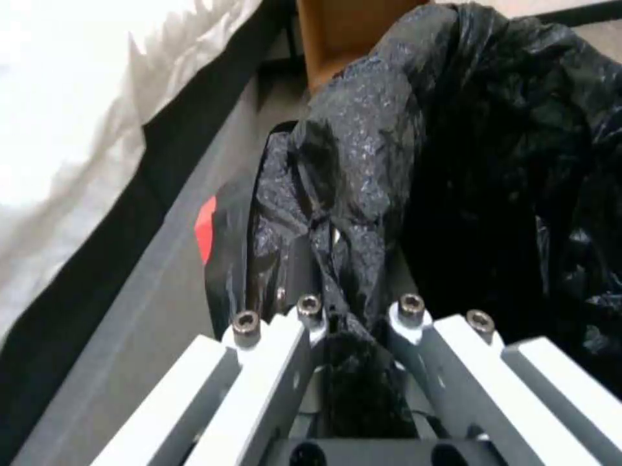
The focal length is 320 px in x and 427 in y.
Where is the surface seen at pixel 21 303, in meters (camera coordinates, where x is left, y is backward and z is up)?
(0.254, -0.275, -0.047)

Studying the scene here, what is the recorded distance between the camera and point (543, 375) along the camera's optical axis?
0.070 metres

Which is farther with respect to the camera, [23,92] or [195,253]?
[195,253]

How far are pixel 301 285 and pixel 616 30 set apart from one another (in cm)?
149.6

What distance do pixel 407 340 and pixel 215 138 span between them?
634 millimetres

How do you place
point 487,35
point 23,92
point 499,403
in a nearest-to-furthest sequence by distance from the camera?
point 499,403 < point 487,35 < point 23,92

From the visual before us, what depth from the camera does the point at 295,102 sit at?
1.168m

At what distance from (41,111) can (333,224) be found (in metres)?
0.294

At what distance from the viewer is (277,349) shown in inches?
3.20

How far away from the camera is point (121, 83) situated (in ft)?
1.110

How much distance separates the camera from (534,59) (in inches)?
6.27

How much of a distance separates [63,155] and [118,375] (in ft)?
0.663

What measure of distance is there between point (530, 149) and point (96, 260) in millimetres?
429

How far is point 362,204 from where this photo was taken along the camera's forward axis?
0.101 meters

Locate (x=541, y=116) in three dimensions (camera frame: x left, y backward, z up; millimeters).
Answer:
(-125, -168, 47)

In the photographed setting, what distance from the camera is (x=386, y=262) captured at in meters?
0.101

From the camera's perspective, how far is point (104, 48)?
0.319 meters

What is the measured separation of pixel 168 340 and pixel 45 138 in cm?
26.3

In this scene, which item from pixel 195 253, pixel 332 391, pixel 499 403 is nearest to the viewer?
pixel 499 403

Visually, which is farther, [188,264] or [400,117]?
[188,264]

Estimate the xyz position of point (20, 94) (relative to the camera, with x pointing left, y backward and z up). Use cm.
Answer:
(23.3, -25.2, 8.3)

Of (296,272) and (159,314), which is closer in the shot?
(296,272)

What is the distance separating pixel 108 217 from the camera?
15.25 inches
